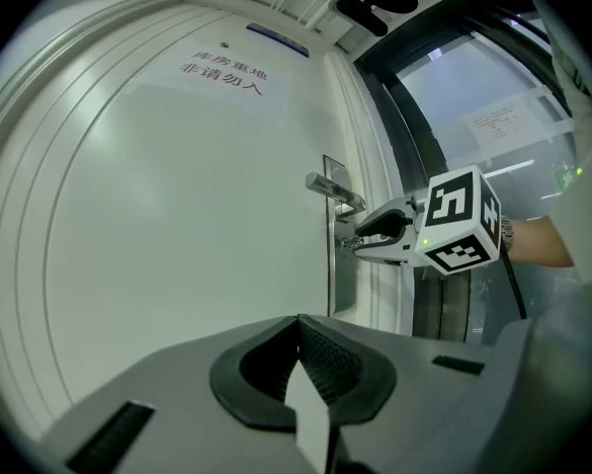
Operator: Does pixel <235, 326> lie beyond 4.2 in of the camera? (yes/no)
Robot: yes
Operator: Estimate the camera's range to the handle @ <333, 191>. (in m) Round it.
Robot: ~0.21 m
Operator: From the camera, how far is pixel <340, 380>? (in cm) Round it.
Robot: ~6 cm
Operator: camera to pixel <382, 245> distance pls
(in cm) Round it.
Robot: ~20 cm
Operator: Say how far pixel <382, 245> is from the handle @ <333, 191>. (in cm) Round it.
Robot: ~10 cm
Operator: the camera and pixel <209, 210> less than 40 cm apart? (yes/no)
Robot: yes
